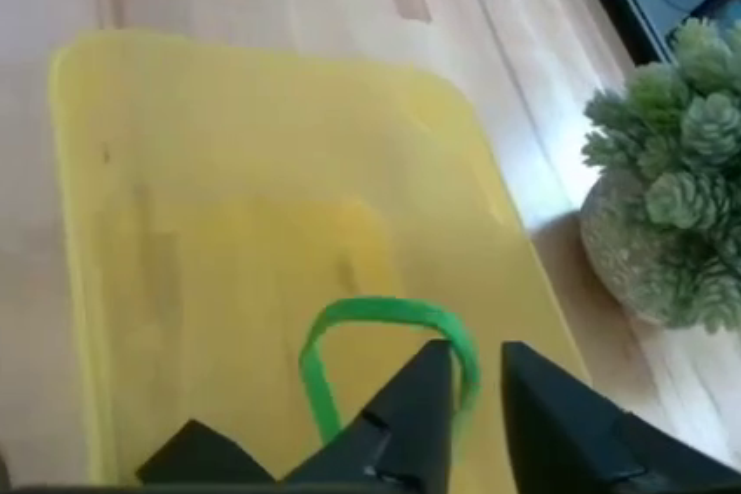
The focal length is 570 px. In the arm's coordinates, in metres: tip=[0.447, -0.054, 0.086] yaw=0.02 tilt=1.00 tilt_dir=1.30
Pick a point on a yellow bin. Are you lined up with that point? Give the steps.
Yellow bin: pixel (285, 184)
Going straight down, the gripper lands at: (341, 482)
Gap right in the image ≈ -0.038 m
Gap up in the image ≈ 0.102 m
Image right, in the arm's axes = (cos(yaw), sin(yaw)) = (cos(0.02), sin(0.02)) = (1.000, 0.020)
Image up, in the arm's axes = (-sin(yaw), cos(yaw)) = (-0.020, 1.000)
Move = gap right * image right + gap up * image up = -0.038 * (1.000, 0.020) + 0.102 * (-0.020, 1.000) = (-0.040, 0.101) m
Goal = tip + move = (0.447, -0.054) + (-0.040, 0.101) = (0.407, 0.047) m
Distance to move = sqrt((-0.040)^2 + 0.101^2) = 0.109 m
Lined up (within 0.02 m)? 0.109 >= 0.02, so no
